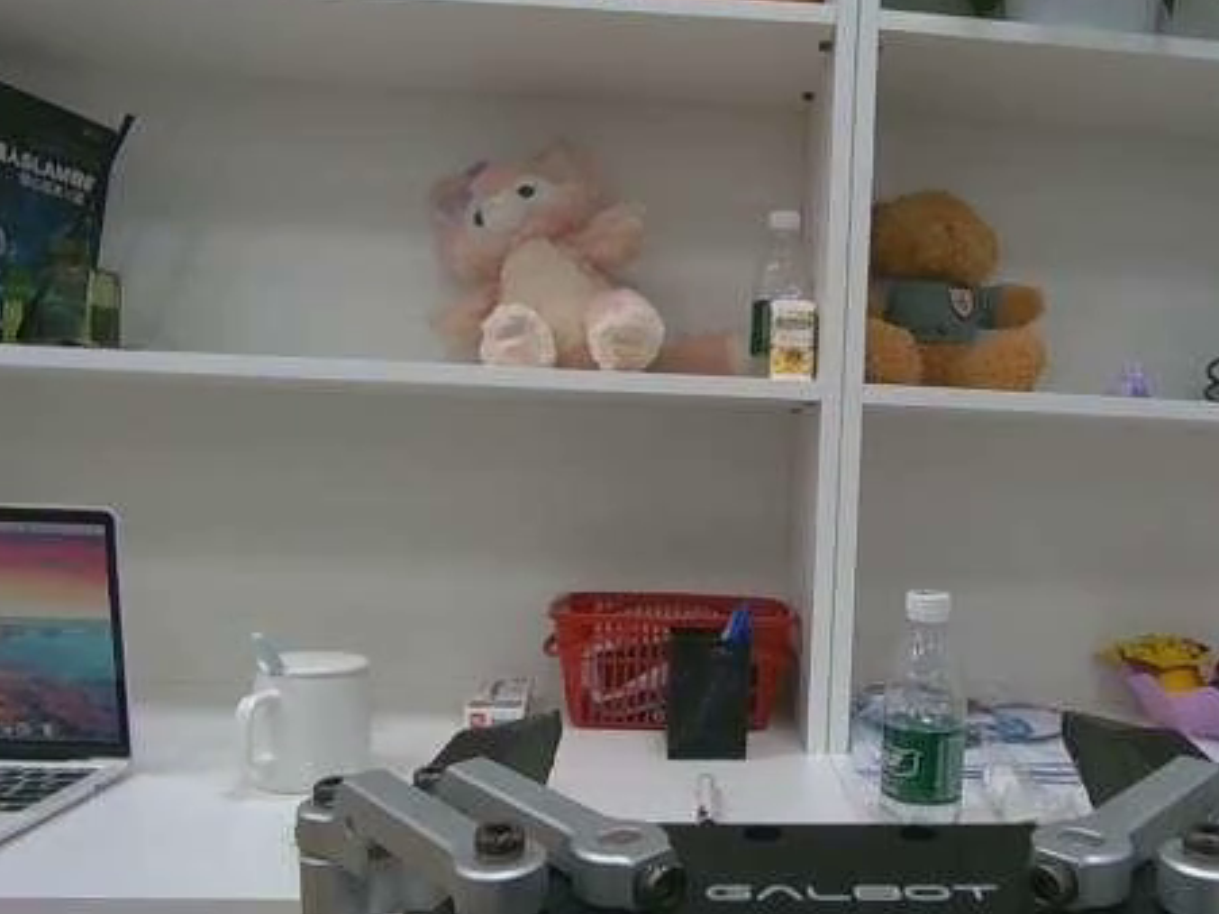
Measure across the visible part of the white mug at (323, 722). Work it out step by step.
True span ~ 9.9 cm
Endpoints: (236, 722), (371, 722)
Span in the image = 371 - 236 = 135 px
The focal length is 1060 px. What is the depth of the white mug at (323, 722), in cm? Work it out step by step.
Distance from the camera = focal length * true span / span in the image = 1060 * 9.9 / 135 = 77.7 cm
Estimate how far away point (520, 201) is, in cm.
107.5
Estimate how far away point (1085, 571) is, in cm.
124.8
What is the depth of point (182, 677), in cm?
115.4
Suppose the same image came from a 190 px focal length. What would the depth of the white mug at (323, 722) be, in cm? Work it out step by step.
Distance from the camera = focal length * true span / span in the image = 190 * 9.9 / 135 = 13.9 cm
